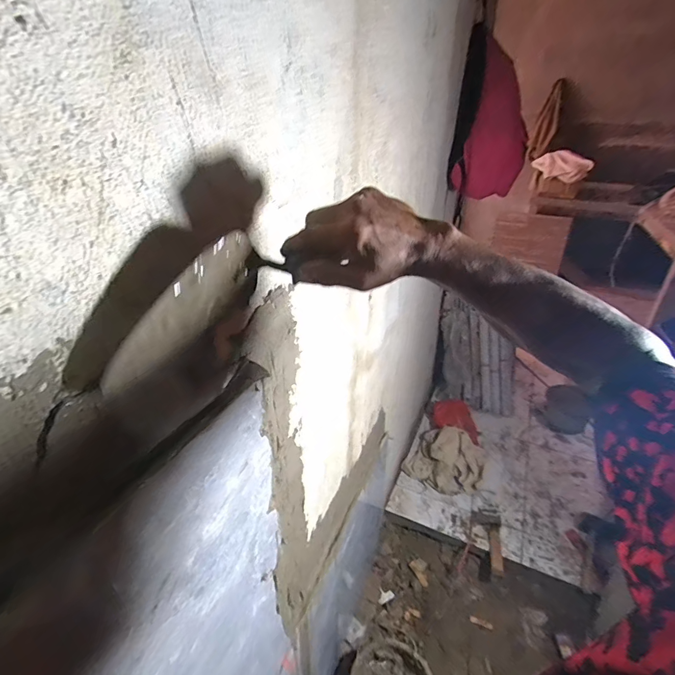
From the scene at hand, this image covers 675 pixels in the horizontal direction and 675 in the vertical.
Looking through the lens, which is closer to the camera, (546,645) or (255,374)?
(255,374)

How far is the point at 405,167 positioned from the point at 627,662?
0.902 metres

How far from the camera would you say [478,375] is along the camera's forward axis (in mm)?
2081

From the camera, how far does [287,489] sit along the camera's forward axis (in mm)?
626

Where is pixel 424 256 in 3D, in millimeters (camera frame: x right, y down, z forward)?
(75, -70, 342)

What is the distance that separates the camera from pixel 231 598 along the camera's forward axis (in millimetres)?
475

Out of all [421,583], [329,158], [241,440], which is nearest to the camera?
[241,440]

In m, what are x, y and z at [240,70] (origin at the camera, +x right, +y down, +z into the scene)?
(-0.085, -0.235, 0.345)

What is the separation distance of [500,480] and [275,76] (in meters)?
1.752

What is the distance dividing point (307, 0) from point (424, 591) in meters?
1.654

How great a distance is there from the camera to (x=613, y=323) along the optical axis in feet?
1.133

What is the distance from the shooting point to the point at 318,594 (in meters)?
0.854

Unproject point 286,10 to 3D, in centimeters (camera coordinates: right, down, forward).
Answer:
(-5.0, -32.2, 38.8)

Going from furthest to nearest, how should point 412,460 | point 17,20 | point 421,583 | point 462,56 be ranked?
point 412,460 > point 421,583 > point 462,56 > point 17,20

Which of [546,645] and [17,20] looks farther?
[546,645]

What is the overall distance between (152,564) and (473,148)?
57.07 inches

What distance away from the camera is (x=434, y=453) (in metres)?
1.718

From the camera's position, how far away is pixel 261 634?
23.57 inches

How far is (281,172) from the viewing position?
43.7 centimetres

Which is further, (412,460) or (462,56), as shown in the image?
(412,460)

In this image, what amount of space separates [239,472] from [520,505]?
61.01 inches

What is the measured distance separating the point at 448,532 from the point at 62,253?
1.595m

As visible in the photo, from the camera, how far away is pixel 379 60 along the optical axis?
62.8cm
